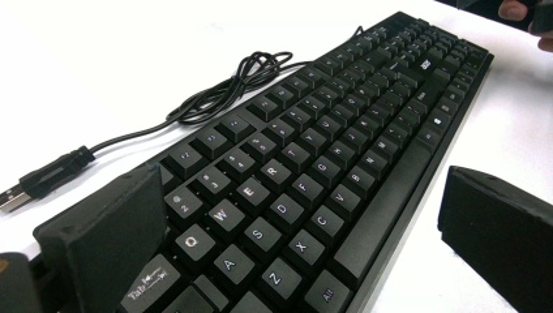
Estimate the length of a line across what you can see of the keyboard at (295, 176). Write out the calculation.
Real size ≈ 12.9 cm
Edges: (202, 127), (402, 232)
Apparent size = √((402 - 202)² + (232 - 127)²) = 226 px
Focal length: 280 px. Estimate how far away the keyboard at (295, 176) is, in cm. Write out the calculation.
Depth = focal length · real size / apparent size = 280 · 12.9 / 226 = 16.0 cm
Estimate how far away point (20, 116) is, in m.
0.183
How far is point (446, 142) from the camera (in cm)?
21.0
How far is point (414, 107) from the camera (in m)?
0.225
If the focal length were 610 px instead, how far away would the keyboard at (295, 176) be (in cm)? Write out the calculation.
Depth = focal length · real size / apparent size = 610 · 12.9 / 226 = 34.8 cm
